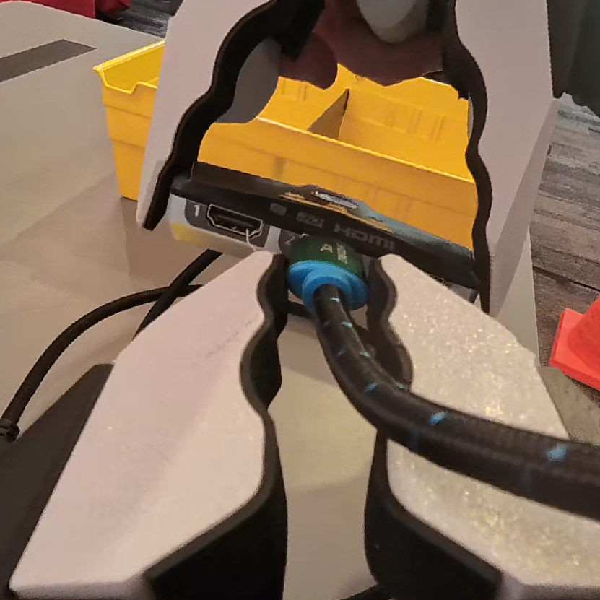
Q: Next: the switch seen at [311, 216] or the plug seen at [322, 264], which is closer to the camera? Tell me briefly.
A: The plug is nearer the lens.
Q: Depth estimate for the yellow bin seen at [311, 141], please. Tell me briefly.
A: Roughly 39 cm.
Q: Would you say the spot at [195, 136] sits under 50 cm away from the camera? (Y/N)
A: Y
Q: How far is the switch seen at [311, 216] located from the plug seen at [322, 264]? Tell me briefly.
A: It comes to 3 cm.
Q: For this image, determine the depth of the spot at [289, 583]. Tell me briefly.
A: Estimated at 25 cm.
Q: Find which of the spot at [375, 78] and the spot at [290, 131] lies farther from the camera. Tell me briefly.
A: It would be the spot at [290, 131].
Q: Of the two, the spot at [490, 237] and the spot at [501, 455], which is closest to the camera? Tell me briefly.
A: That would be the spot at [501, 455].
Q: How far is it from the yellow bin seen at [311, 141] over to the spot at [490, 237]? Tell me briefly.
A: That's roughly 25 cm.
